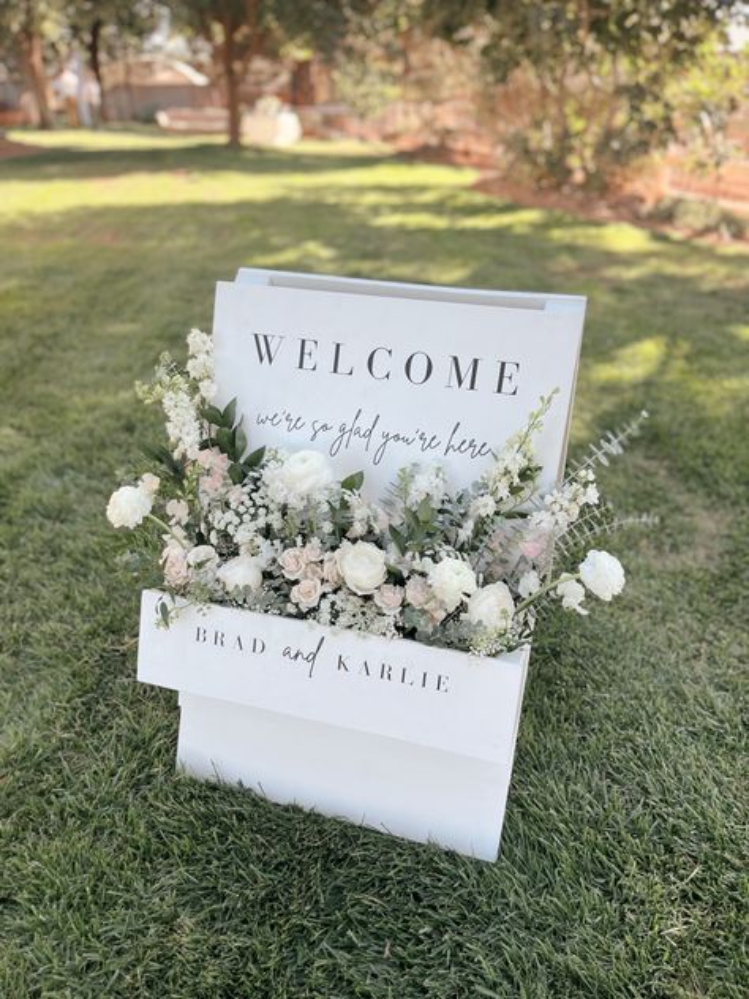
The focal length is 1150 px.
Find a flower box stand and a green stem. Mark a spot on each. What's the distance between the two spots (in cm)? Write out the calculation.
Flower box stand: pixel (343, 721), depth ≈ 186.4 cm
Green stem: pixel (545, 590), depth ≈ 181.7 cm
Gap in the image plane ≈ 38.6 cm
Depth gap = 186.4 - 181.7 = 4.7 cm
Total distance = √(gap in the image plane² + depth gap²) = √(38.6² + 4.7²) = 38.9 cm
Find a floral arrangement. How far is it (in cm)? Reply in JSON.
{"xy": [362, 539], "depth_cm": 192.2}
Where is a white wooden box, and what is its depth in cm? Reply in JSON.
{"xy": [375, 425], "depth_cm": 200.9}
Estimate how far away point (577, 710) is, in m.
2.283
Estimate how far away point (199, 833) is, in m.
1.981
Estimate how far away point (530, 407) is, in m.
1.928
